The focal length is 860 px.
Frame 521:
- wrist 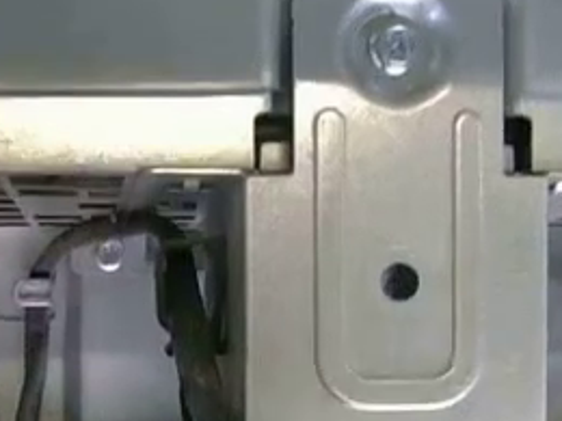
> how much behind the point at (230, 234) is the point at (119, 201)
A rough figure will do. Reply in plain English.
The gap is 1 inch.
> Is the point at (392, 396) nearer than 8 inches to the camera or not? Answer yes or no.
Yes
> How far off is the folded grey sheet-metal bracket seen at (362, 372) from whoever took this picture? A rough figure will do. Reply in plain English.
5 inches from the camera.
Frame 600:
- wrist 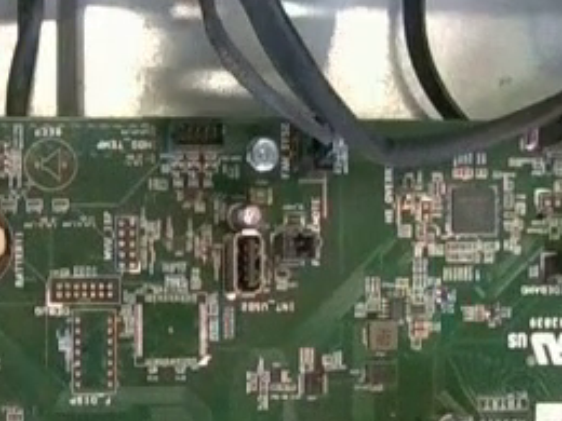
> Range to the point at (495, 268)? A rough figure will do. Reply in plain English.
Estimated at 9 inches.
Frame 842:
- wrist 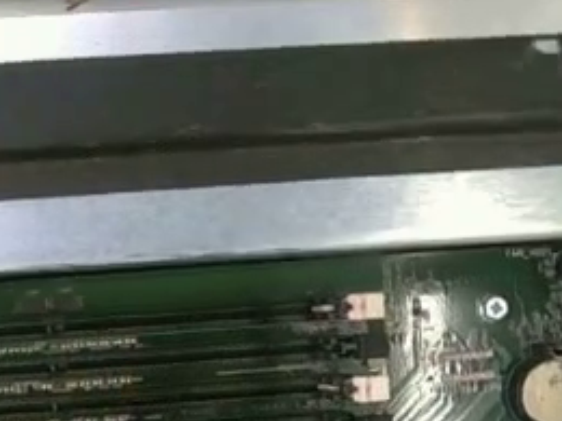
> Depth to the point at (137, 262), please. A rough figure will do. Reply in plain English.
The depth is 3 inches.
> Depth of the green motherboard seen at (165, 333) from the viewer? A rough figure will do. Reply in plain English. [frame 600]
About 8 inches.
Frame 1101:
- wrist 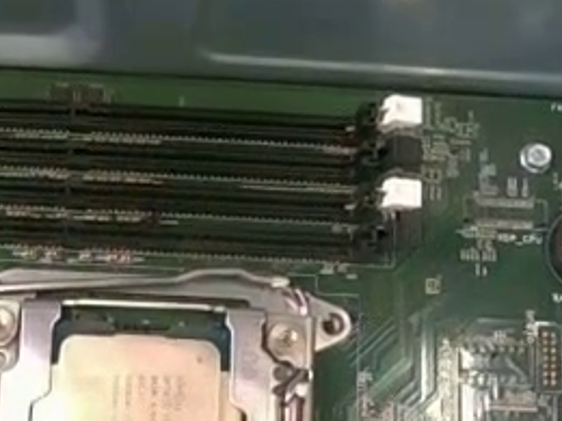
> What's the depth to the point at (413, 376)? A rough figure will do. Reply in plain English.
It's 9 inches away.
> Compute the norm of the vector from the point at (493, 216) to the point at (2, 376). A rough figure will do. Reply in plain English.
I get 5 inches.
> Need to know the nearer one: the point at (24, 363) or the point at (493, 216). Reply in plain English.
Closer: the point at (24, 363)
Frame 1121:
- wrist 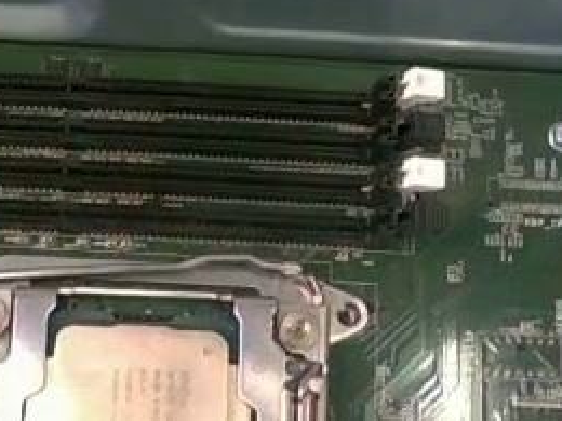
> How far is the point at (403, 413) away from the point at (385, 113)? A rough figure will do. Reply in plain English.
Just about 3 inches.
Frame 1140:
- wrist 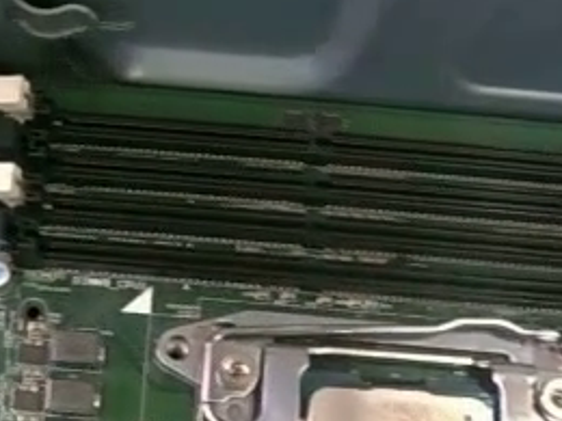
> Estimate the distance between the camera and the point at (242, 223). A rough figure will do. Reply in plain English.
8 inches from the camera.
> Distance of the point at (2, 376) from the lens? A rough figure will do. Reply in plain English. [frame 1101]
8 inches.
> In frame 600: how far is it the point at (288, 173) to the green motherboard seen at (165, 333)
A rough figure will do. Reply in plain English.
Somewhere around 2 inches.
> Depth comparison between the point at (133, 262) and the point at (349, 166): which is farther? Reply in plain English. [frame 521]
I'd go with the point at (133, 262).
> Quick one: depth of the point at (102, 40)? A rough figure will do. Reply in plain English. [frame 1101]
Maybe 8 inches.
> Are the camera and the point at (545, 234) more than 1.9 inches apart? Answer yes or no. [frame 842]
Yes
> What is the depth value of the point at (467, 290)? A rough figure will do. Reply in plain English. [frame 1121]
Roughly 8 inches.
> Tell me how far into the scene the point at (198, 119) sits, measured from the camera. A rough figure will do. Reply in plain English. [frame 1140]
Maybe 8 inches.
